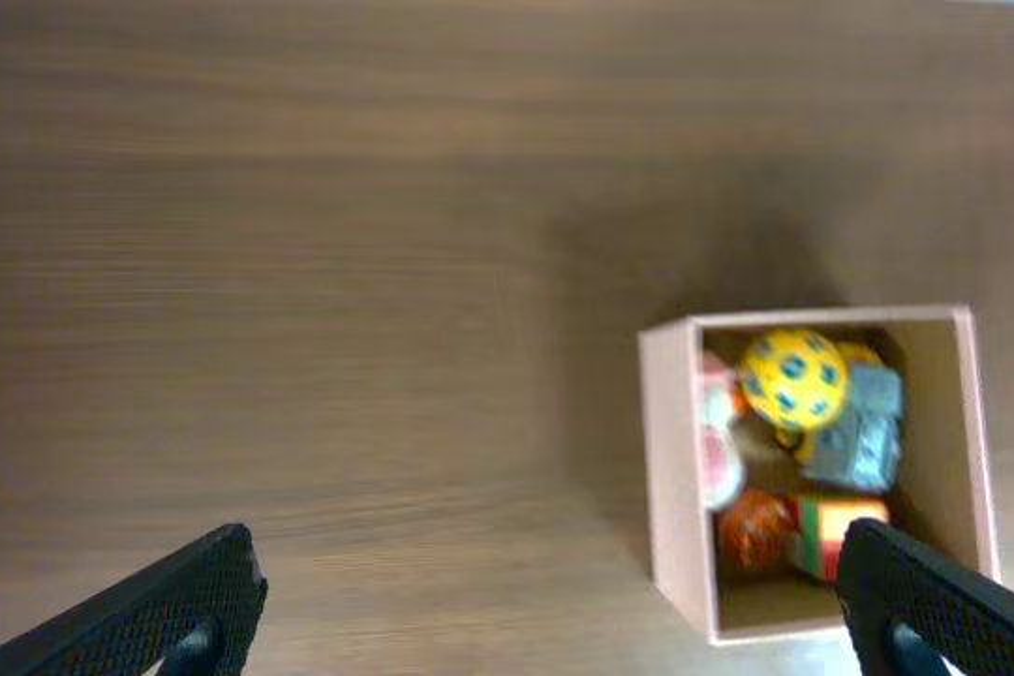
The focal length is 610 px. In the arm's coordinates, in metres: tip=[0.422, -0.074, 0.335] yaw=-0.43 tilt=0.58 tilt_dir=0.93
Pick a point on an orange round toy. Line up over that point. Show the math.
Orange round toy: at (755, 522)
Going straight down, the gripper lands at: (487, 440)
Error right in the picture ~ 0.193 m
Error up in the picture ~ -0.057 m
Picture right, in the arm's axes = (cos(yaw), sin(yaw)) = (cos(-0.43), sin(-0.43)) = (0.909, -0.417)
Picture up, in the arm's axes = (-sin(yaw), cos(yaw)) = (0.417, 0.909)
Move = error right * picture right + error up * picture up = 0.193 * (0.909, -0.417) + (-0.057) * (0.417, 0.909) = (0.152, -0.132) m
Target = tip + move = (0.422, -0.074) + (0.152, -0.132) = (0.574, -0.206) m
Distance to move = sqrt(0.152**2 + (-0.132)**2) = 0.201 m
Lined up before moving (within 0.02 m)? 0.201 >= 0.02, so no
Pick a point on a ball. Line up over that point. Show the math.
Ball: at (793, 365)
Going straight down, the gripper lands at: (487, 440)
Error right in the picture ~ 0.185 m
Error up in the picture ~ 0.052 m
Picture right, in the arm's axes = (cos(yaw), sin(yaw)) = (cos(-0.43), sin(-0.43)) = (0.909, -0.417)
Picture up, in the arm's axes = (-sin(yaw), cos(yaw)) = (0.417, 0.909)
Move = error right * picture right + error up * picture up = 0.185 * (0.909, -0.417) + 0.052 * (0.417, 0.909) = (0.190, -0.030) m
Target = tip + move = (0.422, -0.074) + (0.190, -0.030) = (0.612, -0.104) m
Distance to move = sqrt(0.190**2 + (-0.030)**2) = 0.192 m
Lined up before moving (within 0.02 m)? 0.192 >= 0.02, so no
